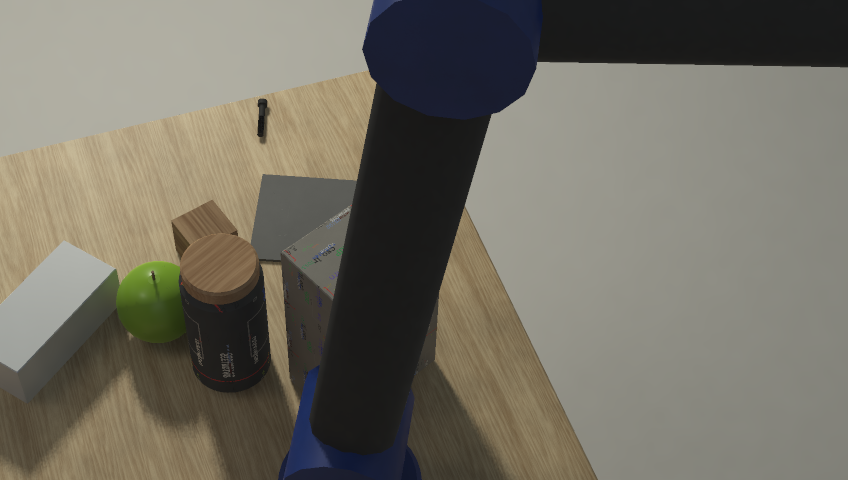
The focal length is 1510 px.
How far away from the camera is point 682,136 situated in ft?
7.455

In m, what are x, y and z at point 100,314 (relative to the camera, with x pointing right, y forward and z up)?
(-0.275, 1.285, -0.063)

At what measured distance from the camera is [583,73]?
234.8 centimetres

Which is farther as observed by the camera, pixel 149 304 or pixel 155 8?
pixel 155 8

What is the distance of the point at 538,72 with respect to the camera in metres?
2.347

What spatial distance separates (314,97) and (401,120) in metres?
0.677

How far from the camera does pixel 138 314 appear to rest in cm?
124.1

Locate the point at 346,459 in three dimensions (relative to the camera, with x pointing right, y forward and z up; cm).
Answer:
(-5.5, 107.0, -15.5)

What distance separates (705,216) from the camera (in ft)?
7.142

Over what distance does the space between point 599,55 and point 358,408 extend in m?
0.339

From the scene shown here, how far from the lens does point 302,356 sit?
1214mm

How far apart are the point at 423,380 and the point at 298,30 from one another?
1.222m

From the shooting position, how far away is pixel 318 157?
4.660 ft

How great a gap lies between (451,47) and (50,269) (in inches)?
25.34

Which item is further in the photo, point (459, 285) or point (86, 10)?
point (86, 10)

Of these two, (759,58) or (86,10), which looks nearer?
(759,58)

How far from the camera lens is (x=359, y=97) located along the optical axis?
1.470m
